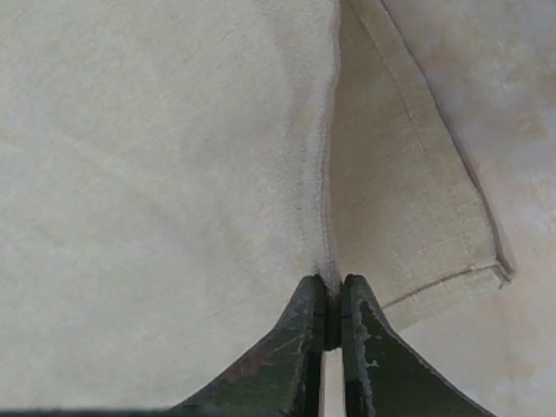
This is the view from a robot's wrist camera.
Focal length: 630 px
Looking from the camera, how much further away is pixel (78,329) than pixel (388,407)? -> by 26.0 cm
Relative to the camera, is pixel (381,246) farther off than pixel (417,387)? -> Yes
How far away does pixel (106,120) sit from the point where this was shot? -> Pixel (106,120) sits about 27.5 cm away.
